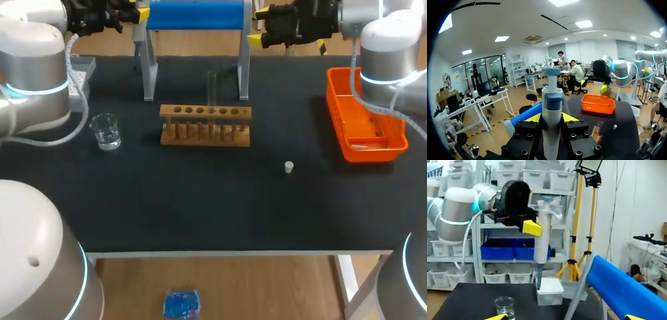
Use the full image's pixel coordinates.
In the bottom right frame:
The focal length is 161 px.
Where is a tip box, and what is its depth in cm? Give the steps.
Location: (549, 292)
Edges: (537, 291), (563, 291)
Apparent size = 563 − 537 = 26 px
Actual size ≈ 10.4 cm
Depth = focal length × actual size / apparent size = 161 × 10.4 / 26 = 64.4 cm
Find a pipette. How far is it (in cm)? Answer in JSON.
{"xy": [541, 235], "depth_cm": 31.3}
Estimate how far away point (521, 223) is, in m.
0.314
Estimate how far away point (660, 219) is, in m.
2.845
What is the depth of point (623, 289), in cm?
26.5
